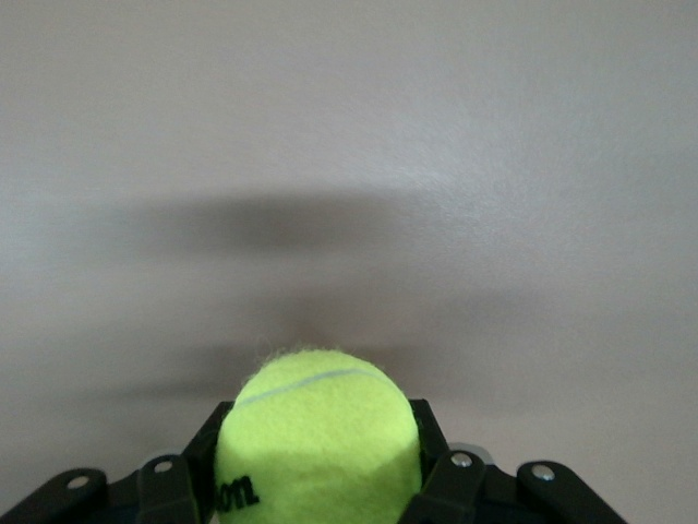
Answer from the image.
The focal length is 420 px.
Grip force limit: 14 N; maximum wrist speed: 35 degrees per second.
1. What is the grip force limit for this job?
The grip force limit is 14 N.
2. Give an estimate of the distance between the ball at (321, 443) and the surface at (108, 336). Use cm. Leave out the unit.
17.2
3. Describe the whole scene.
A fuzzy yellow-green tennis ball sits between two black gripper fingers with metal screws. Behind it is a plain, slightly shiny grey surface with soft, blurry shadows. Nothing else is in view.
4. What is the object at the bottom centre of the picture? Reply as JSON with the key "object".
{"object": "tennis ball"}
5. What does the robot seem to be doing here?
It seems to be gripping a tennis ball above a plain grey surface.
